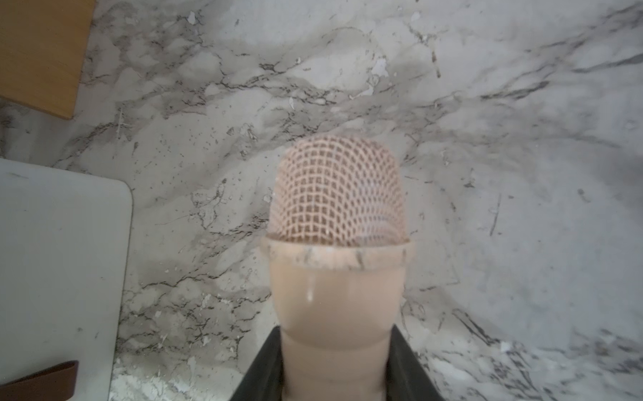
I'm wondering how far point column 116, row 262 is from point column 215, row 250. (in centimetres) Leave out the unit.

9.6

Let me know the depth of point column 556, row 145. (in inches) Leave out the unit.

4.5

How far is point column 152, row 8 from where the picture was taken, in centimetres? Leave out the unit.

23.8

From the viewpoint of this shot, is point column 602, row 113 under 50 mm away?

no

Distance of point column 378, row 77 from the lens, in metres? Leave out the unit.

0.150

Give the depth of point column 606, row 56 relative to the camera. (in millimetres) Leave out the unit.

112

